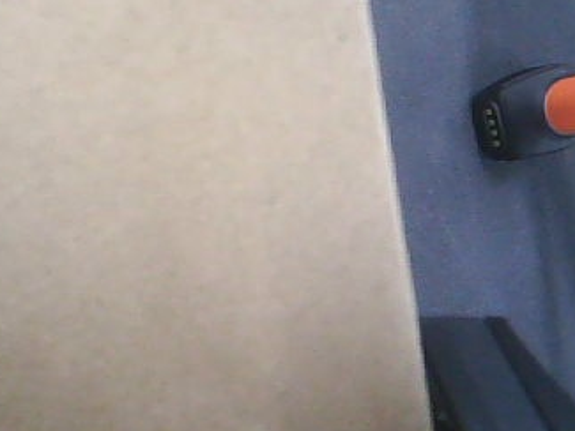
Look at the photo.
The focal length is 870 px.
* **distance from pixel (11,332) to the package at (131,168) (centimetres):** 2
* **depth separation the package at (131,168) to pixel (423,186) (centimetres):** 38
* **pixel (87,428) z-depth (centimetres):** 8
